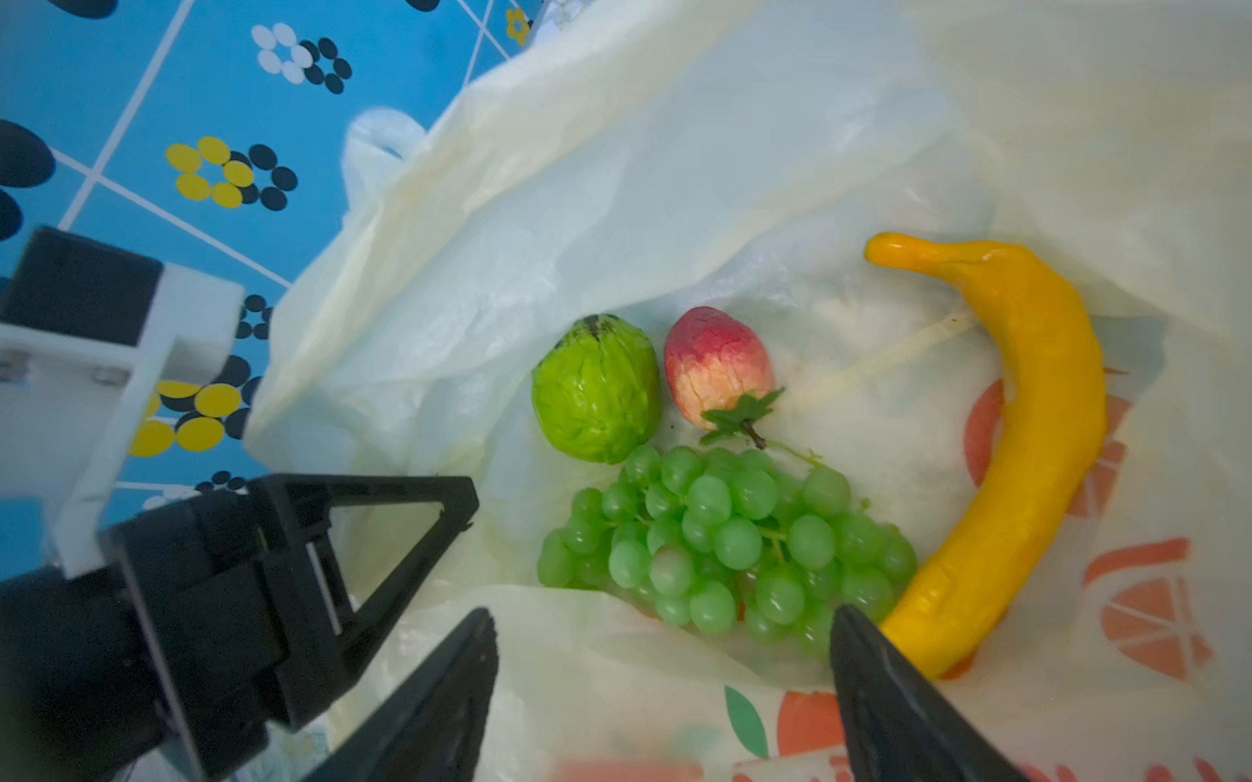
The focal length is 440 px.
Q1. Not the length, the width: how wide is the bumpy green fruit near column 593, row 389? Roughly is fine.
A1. 6 cm

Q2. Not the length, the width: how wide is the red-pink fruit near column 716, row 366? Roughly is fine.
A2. 5 cm

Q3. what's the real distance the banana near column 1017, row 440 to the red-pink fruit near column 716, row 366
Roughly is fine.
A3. 12 cm

